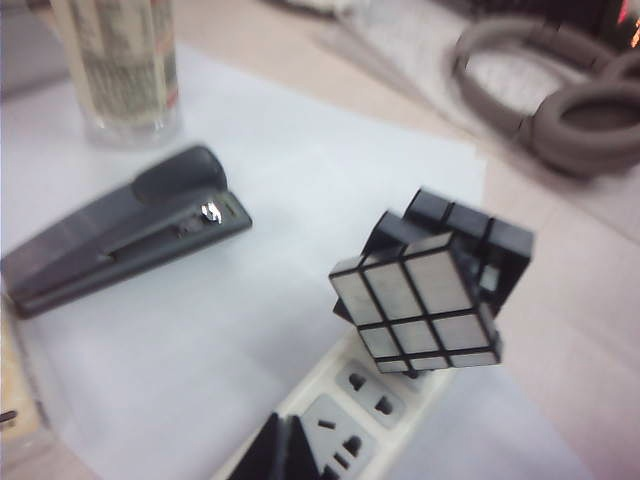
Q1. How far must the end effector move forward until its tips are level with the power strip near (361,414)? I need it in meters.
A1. Looks like 0.079 m.

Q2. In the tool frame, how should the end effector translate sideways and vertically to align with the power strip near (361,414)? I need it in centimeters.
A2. In gripper coordinates, pointing the fingers straight at the power strip near (361,414) calls for a shift of 2.4 cm to the right and 9.1 cm down.

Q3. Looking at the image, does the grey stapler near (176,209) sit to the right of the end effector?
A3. Nope.

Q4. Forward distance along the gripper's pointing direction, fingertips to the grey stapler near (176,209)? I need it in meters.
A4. About 0.157 m.

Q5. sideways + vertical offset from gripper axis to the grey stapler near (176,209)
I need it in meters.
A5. Go 0.074 m to the left and 0.024 m down.

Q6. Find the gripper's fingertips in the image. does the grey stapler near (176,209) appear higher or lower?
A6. The grey stapler near (176,209) is higher in the image.

